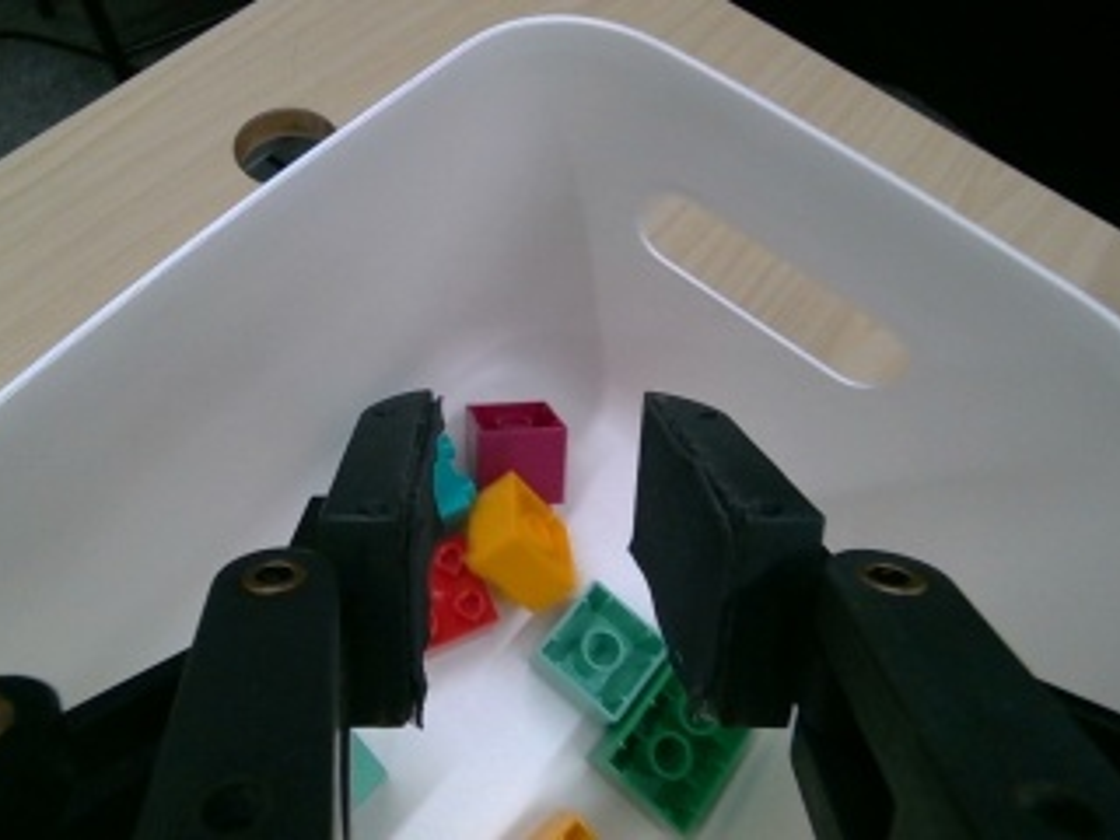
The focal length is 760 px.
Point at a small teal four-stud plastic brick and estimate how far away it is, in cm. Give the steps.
Location: (603, 656)
Edges: (562, 623), (645, 687)
Size in pixels = √((645 − 562)² + (687 − 623)²) = 105 px
Physical size ≈ 3.2 cm
Depth = focal length × physical size ÷ size in pixels = 760 × 3.2 ÷ 105 = 23.2 cm
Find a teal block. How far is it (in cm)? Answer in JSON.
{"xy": [369, 775], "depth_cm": 20.8}
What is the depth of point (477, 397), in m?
0.295
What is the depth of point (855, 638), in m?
0.062
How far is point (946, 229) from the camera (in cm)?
16.6
